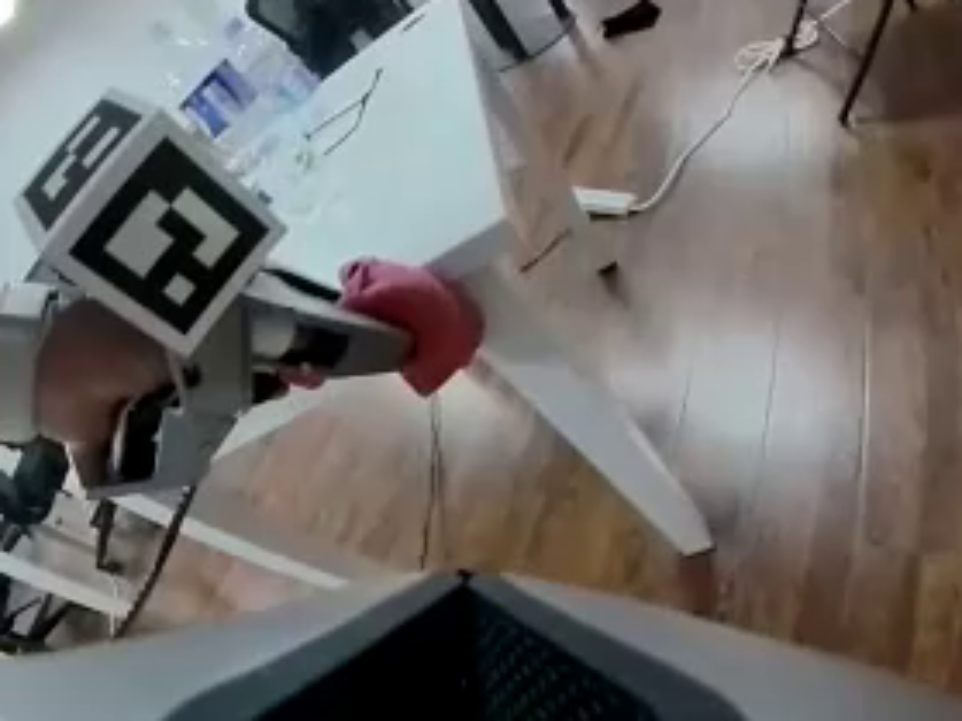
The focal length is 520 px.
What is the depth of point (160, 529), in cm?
185.1
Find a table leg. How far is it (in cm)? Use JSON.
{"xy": [601, 426], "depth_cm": 47.6}
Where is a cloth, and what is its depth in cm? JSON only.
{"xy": [418, 315], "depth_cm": 29.4}
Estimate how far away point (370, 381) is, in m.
1.62
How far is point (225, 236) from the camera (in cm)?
18.0
